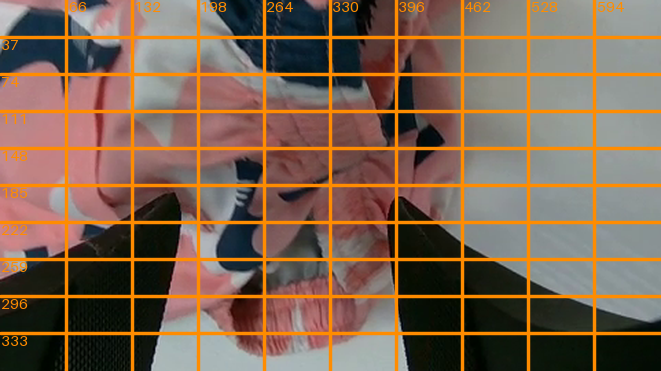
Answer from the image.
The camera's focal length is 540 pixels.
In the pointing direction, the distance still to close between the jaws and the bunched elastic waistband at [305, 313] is 0.4 inches.
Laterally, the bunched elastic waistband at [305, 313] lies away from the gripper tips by 0.3 inches right.
